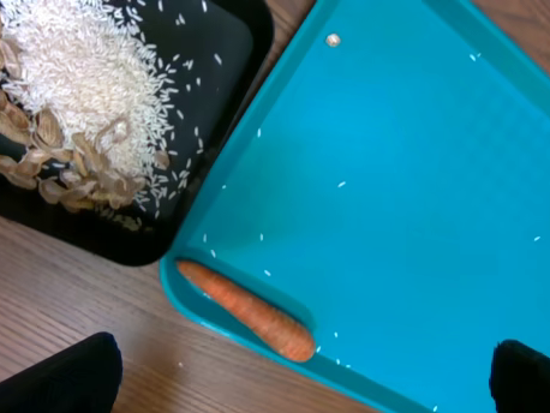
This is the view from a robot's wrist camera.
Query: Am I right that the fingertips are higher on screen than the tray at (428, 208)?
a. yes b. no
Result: b
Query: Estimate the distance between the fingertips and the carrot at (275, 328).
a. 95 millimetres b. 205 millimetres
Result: b
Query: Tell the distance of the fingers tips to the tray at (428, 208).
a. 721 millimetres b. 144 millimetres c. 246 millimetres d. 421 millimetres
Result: c
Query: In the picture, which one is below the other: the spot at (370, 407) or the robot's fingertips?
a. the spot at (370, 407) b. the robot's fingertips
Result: a
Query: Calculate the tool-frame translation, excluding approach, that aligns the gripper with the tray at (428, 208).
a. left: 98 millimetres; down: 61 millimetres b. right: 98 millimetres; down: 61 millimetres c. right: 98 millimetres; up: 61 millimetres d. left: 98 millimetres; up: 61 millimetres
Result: b
